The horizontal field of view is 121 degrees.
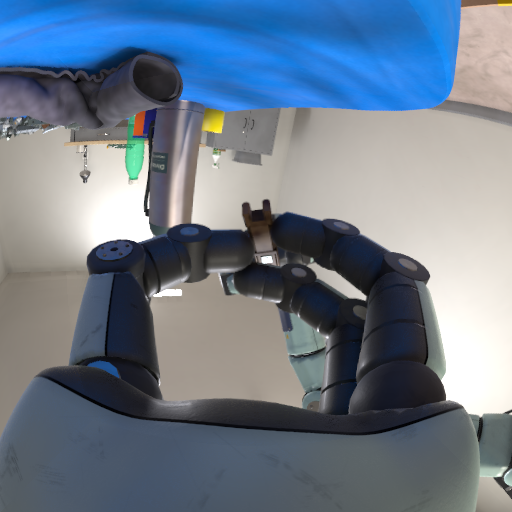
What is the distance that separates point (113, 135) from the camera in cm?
189.9

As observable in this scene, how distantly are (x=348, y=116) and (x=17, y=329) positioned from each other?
14.333 feet

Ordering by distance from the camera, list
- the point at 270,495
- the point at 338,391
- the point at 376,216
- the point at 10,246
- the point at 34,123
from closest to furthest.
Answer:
the point at 270,495 → the point at 338,391 → the point at 34,123 → the point at 376,216 → the point at 10,246

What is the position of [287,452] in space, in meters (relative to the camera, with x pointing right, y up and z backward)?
(0.004, -0.024, -0.022)

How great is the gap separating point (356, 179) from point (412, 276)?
8.078 ft

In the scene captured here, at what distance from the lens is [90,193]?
253.3cm

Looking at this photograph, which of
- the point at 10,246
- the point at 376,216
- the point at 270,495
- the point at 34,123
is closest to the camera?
the point at 270,495

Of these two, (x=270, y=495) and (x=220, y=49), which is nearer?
(x=270, y=495)

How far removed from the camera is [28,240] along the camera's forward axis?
7.704 feet

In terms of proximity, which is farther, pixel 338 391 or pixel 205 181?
pixel 205 181

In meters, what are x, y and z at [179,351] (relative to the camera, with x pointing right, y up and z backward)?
(-0.750, -0.937, -2.165)

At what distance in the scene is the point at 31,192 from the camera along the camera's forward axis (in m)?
2.12

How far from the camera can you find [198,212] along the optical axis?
3.28m

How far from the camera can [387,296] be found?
7.1cm

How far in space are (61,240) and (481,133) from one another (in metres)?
4.61

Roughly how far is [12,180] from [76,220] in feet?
3.87

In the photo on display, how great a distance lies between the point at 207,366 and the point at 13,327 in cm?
233.3

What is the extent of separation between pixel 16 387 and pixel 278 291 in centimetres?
264.2

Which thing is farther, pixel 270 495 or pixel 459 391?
pixel 459 391

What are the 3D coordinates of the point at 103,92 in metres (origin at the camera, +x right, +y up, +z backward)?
(-0.114, 0.122, -0.126)

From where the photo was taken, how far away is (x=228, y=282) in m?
0.23

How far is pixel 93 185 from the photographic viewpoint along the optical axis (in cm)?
250.6

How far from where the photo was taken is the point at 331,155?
8.241 ft
